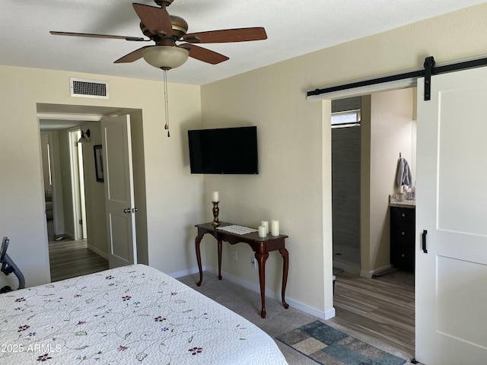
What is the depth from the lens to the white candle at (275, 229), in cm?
354.7
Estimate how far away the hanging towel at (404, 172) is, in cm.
455.9
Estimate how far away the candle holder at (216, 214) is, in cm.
415.2
